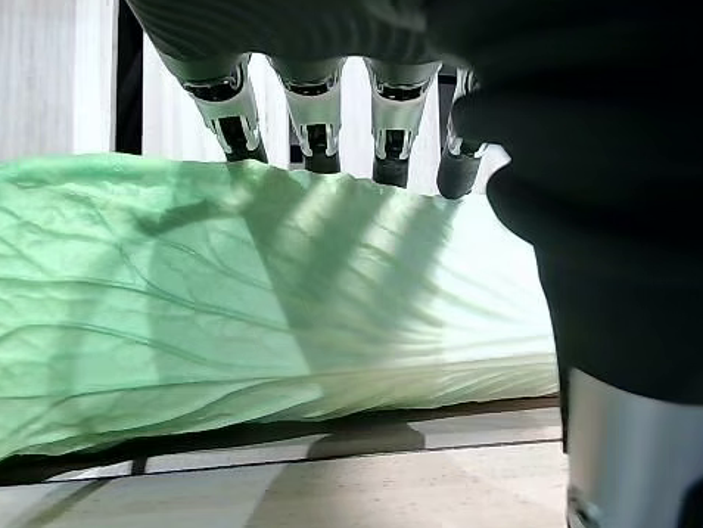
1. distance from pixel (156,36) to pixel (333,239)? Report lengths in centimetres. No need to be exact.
6 cm
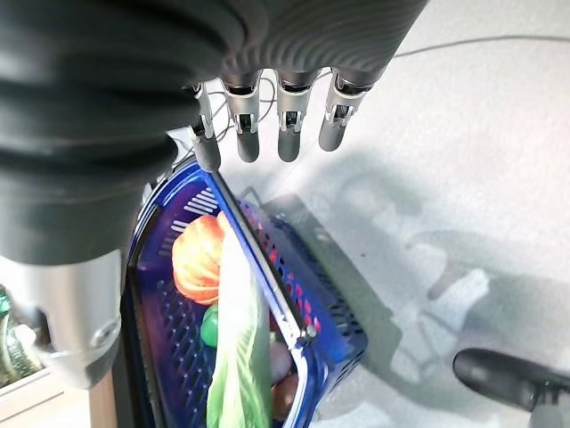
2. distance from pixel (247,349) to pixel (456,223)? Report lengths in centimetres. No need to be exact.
46 cm
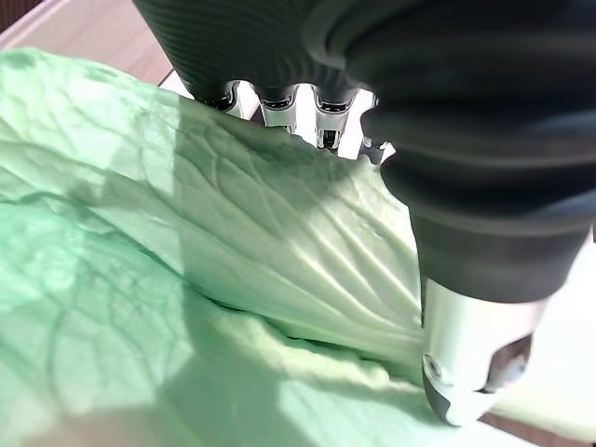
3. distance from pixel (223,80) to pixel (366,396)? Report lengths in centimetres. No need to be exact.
11 cm
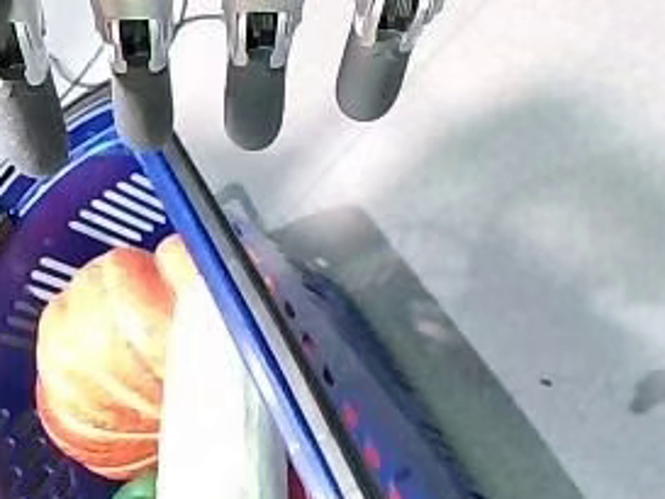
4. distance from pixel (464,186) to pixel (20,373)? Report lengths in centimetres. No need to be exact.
44 cm
